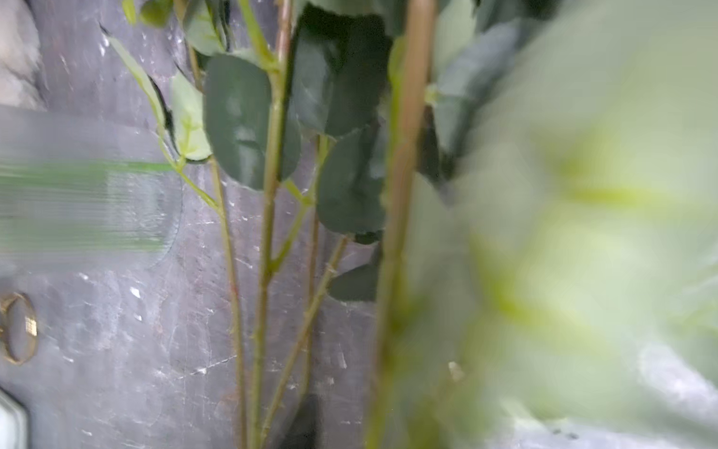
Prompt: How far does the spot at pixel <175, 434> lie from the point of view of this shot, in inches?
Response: 8.2 in

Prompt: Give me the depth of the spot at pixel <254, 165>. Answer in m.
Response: 0.103 m

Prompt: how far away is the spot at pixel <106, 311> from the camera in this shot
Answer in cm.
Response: 24.5 cm

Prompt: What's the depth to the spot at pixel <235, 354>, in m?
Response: 0.184 m

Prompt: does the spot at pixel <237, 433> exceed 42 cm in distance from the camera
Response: No

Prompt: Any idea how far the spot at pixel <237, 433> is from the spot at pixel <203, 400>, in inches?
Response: 1.2 in

